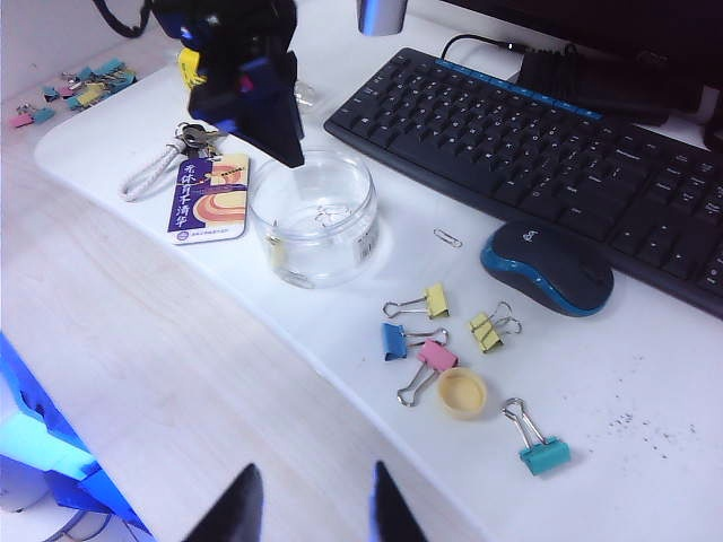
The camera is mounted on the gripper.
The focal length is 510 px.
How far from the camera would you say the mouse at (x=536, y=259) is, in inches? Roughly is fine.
15in
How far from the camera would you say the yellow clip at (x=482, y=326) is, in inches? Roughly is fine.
15in
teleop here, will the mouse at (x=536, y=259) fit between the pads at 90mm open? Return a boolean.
True
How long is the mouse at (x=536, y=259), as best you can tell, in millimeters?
92mm
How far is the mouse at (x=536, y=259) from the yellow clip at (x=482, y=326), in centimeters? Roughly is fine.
6cm
